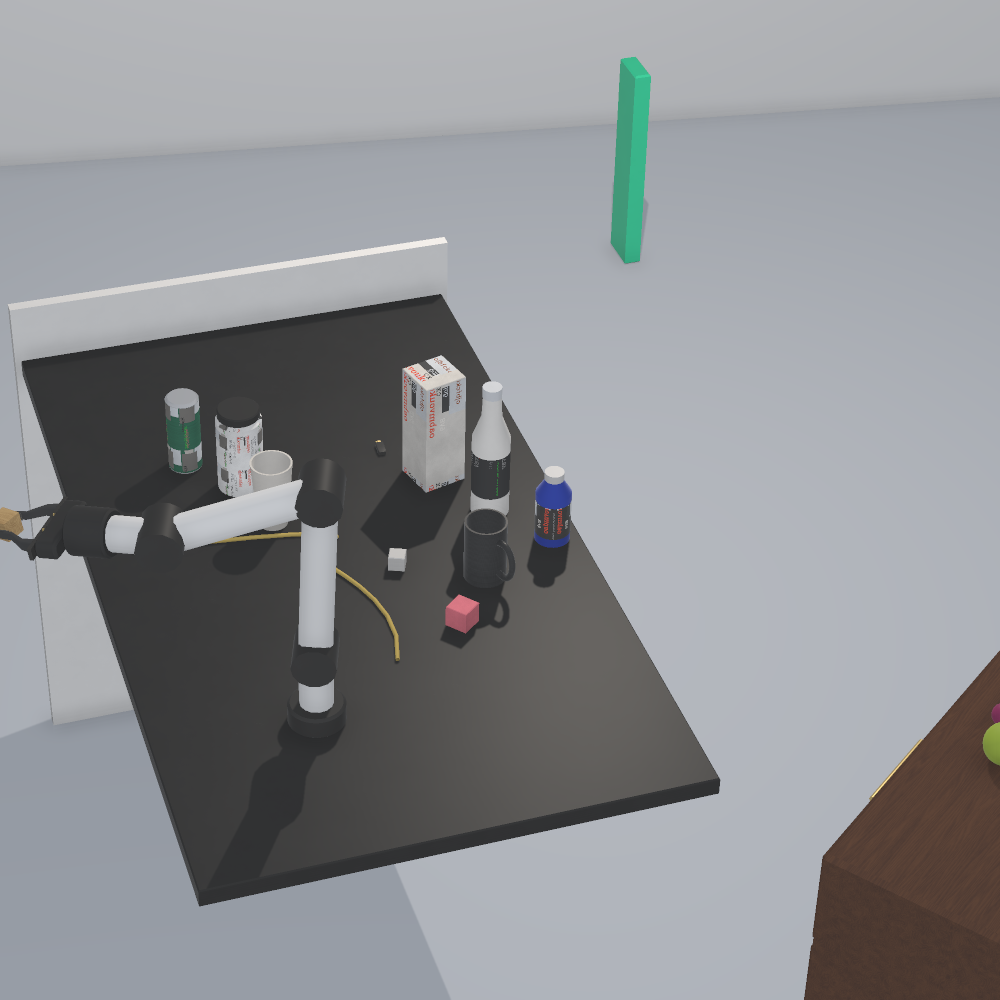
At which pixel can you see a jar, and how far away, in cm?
[237,443], 411.7 cm

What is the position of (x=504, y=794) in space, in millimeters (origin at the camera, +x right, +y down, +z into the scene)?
(6, 403, 3663)

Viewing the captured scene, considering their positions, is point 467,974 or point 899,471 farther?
point 899,471

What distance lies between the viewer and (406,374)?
4132 millimetres

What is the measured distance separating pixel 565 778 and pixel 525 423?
215.3 centimetres

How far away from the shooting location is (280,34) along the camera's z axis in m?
6.522

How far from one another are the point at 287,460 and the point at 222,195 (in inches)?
99.99

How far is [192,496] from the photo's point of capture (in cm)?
418.9

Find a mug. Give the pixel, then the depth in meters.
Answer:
(487, 549), 3.978 meters

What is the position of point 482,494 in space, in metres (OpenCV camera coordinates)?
(-0.027, -0.008, 4.129)

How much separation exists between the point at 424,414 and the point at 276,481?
0.255 metres

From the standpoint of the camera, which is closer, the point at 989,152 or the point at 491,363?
the point at 491,363

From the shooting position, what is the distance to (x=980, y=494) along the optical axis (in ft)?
18.380

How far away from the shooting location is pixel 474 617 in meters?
3.942

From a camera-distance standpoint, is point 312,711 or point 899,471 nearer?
point 312,711

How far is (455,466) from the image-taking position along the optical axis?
4215 millimetres

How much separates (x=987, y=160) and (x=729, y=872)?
2.662 meters

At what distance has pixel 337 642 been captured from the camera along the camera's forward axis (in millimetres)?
3708

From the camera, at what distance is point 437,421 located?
4.140 m
